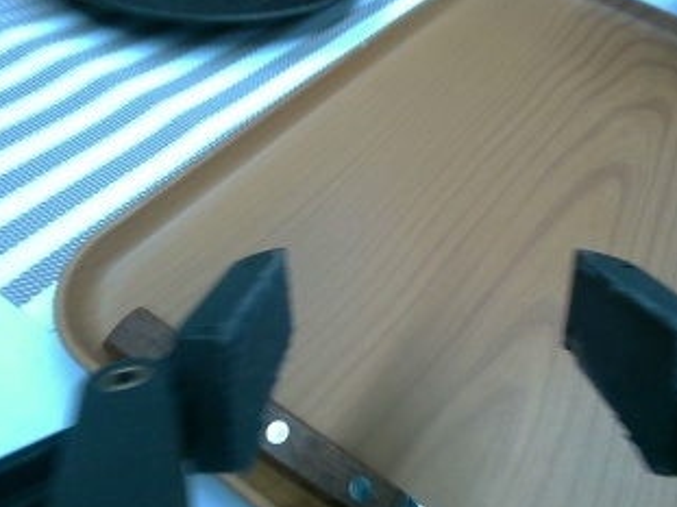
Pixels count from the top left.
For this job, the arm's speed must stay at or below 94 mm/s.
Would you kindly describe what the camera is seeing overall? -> A light brown tray with a wood-grain pattern fills most of the view, with a dark wooden handle with round metal rivets at its lower left. Beside the tray is a grey and white striped mat, with part of a dark, rounded object at the top. Two dark gripper fingers reach in from the left and right.
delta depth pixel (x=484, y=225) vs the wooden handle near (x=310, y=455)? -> 65 mm
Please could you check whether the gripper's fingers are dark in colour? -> Yes, they are.
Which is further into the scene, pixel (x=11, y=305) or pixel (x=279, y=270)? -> pixel (x=11, y=305)
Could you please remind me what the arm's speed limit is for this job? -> 94 mm/s
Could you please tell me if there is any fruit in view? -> No, there isn't.
